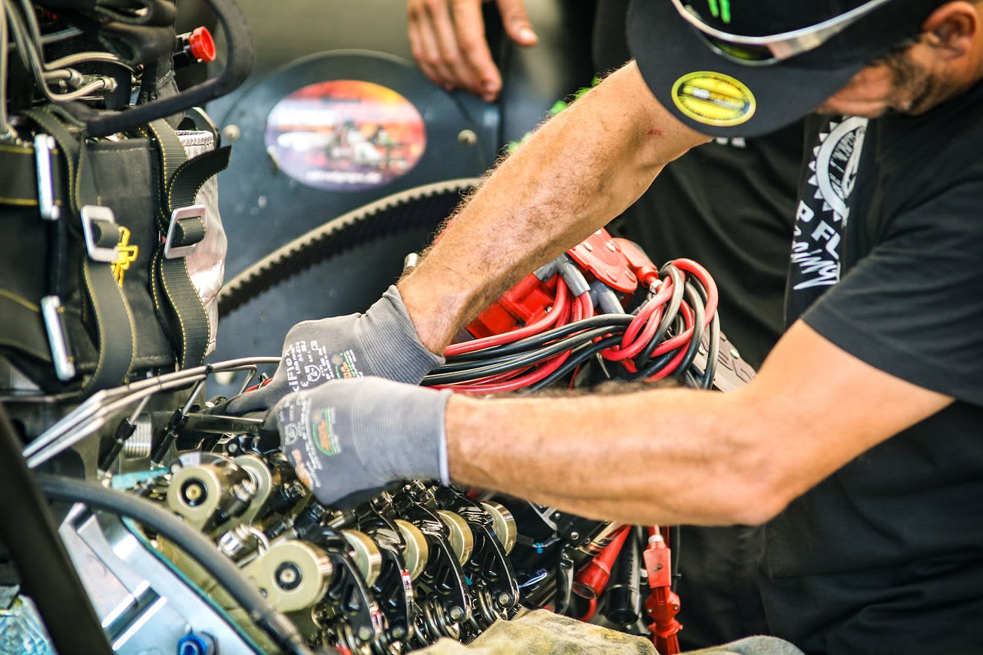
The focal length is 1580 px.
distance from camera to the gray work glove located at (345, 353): 4.6 feet.
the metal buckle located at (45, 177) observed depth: 3.9 feet.
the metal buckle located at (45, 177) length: 0.2 feet.
